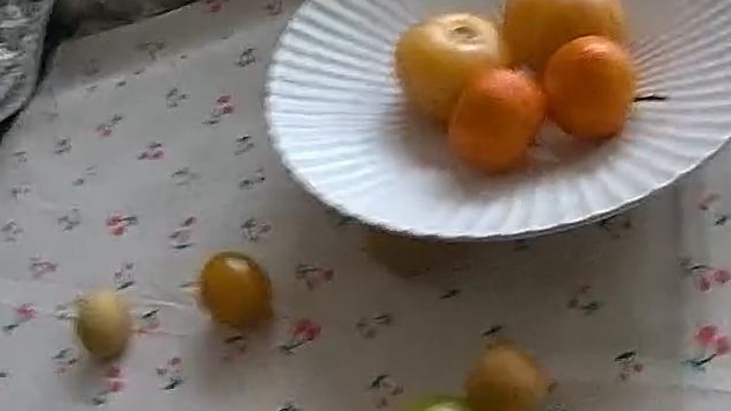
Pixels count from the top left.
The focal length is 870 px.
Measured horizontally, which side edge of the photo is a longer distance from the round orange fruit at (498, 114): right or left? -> left
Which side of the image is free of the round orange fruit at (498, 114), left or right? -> left
